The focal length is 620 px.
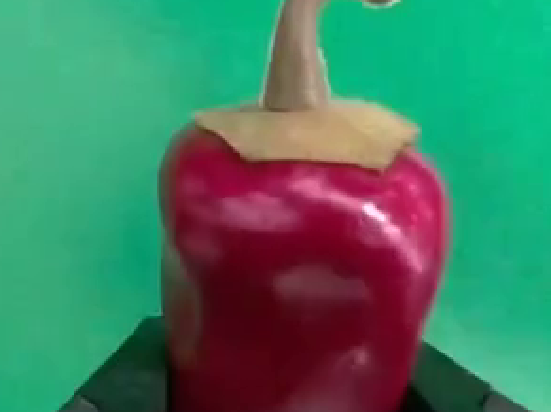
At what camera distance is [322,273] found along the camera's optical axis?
0.228ft

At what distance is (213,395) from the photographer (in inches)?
2.99

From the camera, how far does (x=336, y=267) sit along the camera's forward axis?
0.228 ft

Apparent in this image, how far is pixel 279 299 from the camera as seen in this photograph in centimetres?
7.0

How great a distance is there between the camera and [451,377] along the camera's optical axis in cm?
8.1

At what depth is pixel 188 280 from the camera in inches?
2.89

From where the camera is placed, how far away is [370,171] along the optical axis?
0.240 ft

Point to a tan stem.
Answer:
(309,29)

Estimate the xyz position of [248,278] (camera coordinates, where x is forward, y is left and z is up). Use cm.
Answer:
(7.0, 0.3, -0.8)

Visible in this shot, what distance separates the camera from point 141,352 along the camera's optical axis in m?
0.09

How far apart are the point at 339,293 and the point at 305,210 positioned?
1.0cm

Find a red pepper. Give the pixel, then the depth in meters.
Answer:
(296, 312), 0.071 meters

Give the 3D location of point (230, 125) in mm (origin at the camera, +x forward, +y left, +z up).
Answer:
(76, 6, 10)
